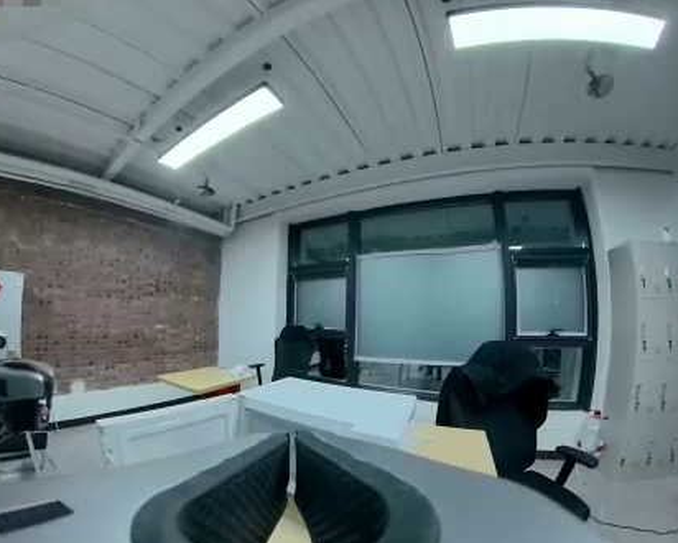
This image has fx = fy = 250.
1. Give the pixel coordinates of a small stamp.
not visible
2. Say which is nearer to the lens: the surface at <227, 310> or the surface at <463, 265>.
the surface at <463, 265>
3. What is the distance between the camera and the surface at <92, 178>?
roughly 1.76 m
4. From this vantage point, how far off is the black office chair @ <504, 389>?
roughly 1.07 m
